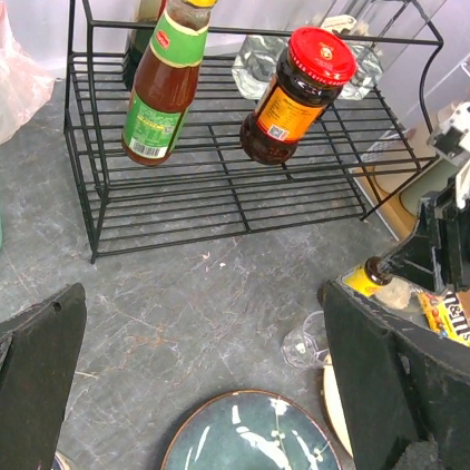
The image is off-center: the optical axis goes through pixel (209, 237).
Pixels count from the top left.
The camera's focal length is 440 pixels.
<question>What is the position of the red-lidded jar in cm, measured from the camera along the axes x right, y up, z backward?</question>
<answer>(9.4, 15.1, -37.6)</answer>
